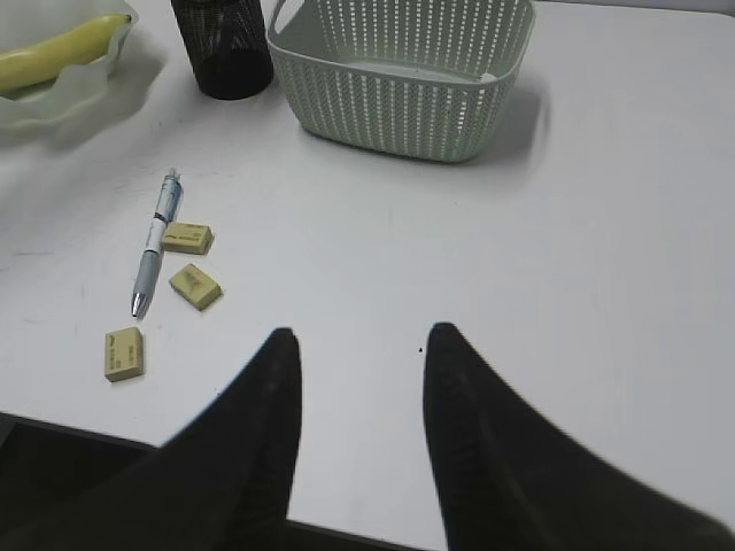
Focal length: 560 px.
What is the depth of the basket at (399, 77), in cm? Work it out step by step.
Actual span ≈ 18.3 cm
Edges: (280, 80), (513, 80)
Span in the image = 513 − 280 = 233 px
Depth = focal length × actual span / span in the image = 560 × 18.3 / 233 = 44.0 cm
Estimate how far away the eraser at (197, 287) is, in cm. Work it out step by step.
Actual span ≈ 3.3 cm
Edges: (178, 272), (213, 300)
Span in the image = √((213 − 178)² + (300 − 272)²) = 45 px
Depth = focal length × actual span / span in the image = 560 × 3.3 / 45 = 41.1 cm
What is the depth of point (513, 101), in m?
0.52
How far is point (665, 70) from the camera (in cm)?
54.3
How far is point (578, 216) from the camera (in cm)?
43.4
